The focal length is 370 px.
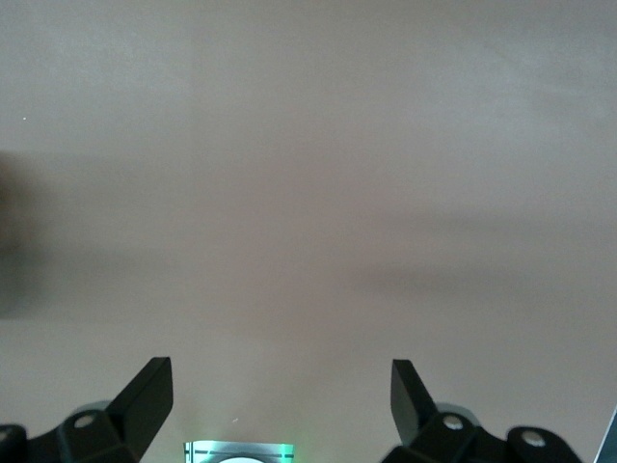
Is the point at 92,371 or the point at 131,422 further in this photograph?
the point at 92,371

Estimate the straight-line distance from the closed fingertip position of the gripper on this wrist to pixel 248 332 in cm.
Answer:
45.2

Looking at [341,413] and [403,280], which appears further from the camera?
[341,413]

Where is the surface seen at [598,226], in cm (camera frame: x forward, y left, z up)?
(56.5, -43.9, 1.0)

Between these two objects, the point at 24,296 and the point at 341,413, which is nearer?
the point at 24,296

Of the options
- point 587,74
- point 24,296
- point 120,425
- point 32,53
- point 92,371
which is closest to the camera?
point 120,425

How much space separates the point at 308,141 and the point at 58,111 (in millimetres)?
335

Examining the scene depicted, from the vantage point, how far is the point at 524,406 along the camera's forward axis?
0.659 metres

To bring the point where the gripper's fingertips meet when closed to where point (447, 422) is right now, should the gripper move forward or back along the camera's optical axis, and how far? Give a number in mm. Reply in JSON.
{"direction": "back", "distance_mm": 60}

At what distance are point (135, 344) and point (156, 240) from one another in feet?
0.604

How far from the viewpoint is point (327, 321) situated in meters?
0.596

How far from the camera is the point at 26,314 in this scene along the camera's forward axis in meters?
0.574

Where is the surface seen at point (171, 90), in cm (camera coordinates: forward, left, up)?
(48.9, 18.4, 18.8)

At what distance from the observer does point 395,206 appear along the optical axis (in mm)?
545

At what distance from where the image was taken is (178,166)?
518mm

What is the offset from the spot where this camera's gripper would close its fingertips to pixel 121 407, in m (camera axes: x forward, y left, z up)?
(-0.050, 0.048, 0.006)

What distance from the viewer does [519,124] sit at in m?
0.518

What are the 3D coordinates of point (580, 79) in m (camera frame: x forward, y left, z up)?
(0.503, -0.368, 0.209)

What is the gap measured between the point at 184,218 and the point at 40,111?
9.10 inches

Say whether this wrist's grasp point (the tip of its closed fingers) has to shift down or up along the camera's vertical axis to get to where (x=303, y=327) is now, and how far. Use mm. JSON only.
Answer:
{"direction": "down", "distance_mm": 91}

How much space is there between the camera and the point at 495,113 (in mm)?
512

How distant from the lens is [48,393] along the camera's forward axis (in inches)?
24.27

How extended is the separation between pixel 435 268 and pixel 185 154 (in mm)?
404

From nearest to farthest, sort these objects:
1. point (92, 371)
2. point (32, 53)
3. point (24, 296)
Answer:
point (32, 53) < point (24, 296) < point (92, 371)

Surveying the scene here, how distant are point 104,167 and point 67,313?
0.243 meters

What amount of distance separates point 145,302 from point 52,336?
0.538 ft

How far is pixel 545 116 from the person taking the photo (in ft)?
1.691
